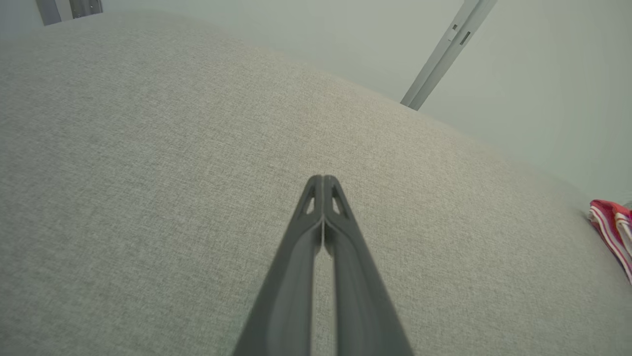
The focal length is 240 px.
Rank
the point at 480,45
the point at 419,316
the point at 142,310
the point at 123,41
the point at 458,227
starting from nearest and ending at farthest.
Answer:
1. the point at 142,310
2. the point at 419,316
3. the point at 458,227
4. the point at 123,41
5. the point at 480,45

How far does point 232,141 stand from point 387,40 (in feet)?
2.012

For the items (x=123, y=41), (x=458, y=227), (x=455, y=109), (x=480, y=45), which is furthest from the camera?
(x=455, y=109)

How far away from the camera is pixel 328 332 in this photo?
14.9 centimetres

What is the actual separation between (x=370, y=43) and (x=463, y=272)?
25.08 inches

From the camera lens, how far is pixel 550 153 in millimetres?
803

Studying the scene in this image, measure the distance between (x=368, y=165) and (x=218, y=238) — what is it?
162mm

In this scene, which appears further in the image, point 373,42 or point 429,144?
point 373,42

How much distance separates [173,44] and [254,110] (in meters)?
0.159

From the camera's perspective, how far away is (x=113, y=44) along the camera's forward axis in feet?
0.857

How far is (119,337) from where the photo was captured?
0.119 m

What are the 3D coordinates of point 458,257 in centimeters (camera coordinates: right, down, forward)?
(12.9, 7.8, 21.4)

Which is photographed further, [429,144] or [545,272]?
[429,144]

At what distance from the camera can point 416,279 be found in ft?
0.615

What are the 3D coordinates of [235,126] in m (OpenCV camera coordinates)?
(-0.076, -0.042, 0.229)

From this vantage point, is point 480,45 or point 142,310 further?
point 480,45

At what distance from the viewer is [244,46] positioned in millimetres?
375

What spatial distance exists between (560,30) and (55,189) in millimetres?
979

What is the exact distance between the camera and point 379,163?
265 millimetres

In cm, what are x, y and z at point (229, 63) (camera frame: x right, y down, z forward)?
(-11.1, -13.9, 30.9)

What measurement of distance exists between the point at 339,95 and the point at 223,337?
1.028ft

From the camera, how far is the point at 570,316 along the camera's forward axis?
8.55 inches

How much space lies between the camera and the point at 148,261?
0.141 meters
